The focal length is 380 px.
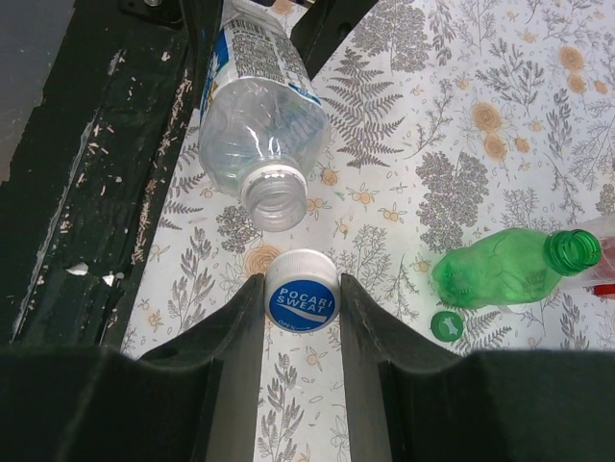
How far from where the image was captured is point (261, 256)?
367 millimetres

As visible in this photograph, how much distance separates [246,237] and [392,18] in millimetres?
341

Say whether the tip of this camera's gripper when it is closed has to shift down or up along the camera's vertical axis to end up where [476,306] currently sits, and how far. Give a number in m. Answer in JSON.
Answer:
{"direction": "down", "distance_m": 0.048}

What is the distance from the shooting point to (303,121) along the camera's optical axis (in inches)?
7.28

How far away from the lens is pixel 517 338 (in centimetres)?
39.3

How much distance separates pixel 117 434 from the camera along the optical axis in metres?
0.030

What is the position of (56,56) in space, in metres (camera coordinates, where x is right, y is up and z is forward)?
(-0.258, 0.183, 0.383)

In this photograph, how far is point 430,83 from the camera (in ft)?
1.508

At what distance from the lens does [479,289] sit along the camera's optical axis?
1.040 ft

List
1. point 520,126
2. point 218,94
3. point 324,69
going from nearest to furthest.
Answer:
point 218,94 → point 324,69 → point 520,126

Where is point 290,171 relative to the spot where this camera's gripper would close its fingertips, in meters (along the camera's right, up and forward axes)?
(-0.006, 0.046, 0.013)

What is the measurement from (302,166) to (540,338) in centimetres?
36.0

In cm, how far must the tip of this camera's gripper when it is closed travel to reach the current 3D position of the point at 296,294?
2.0

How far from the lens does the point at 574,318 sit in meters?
0.411

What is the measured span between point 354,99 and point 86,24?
11.81 inches

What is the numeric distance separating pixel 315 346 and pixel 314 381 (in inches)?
1.24

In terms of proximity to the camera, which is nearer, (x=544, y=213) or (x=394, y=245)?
(x=394, y=245)

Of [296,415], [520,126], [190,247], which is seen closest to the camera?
[296,415]

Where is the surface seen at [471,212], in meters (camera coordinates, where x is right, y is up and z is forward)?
(0.183, 0.026, 0.422)

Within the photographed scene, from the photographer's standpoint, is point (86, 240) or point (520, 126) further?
point (520, 126)

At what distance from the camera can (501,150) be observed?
0.453 meters

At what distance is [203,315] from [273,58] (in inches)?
9.19

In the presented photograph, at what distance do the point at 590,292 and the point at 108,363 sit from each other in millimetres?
520

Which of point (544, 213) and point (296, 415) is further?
point (544, 213)

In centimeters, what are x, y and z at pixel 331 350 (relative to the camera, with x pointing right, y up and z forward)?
(0.5, -2.4, 7.7)

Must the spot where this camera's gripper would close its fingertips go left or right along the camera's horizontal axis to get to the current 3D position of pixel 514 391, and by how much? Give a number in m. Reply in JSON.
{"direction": "right", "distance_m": 0.020}

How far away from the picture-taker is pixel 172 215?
0.362 meters
